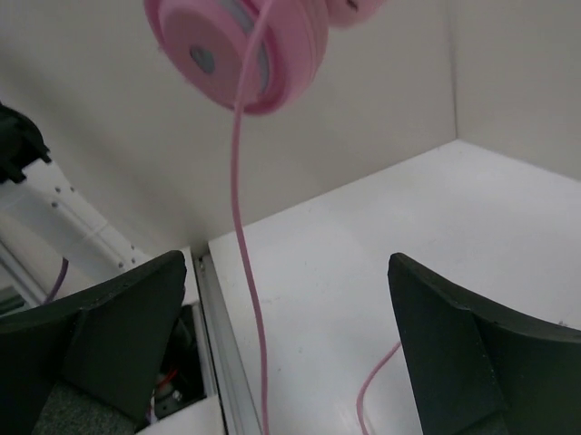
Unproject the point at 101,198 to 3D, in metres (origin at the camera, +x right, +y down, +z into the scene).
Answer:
(-0.386, -0.031, 0.692)

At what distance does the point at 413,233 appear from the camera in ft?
2.177

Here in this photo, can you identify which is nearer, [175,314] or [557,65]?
[175,314]

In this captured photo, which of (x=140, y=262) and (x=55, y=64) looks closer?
(x=140, y=262)

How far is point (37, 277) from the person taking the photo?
2.258 feet

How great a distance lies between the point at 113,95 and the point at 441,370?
0.692 m

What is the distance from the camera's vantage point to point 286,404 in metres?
0.446

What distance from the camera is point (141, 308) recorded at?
109 millimetres

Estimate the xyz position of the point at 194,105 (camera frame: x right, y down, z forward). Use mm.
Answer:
(-200, -211, 684)

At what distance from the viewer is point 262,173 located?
79.4 cm

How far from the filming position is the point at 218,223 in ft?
2.633

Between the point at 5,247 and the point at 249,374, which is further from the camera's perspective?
the point at 5,247

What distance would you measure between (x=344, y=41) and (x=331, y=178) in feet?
0.988

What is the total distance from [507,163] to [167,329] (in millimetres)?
846

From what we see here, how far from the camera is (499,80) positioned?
0.752 metres

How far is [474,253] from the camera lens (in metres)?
0.584

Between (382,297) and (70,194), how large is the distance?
1.472 ft
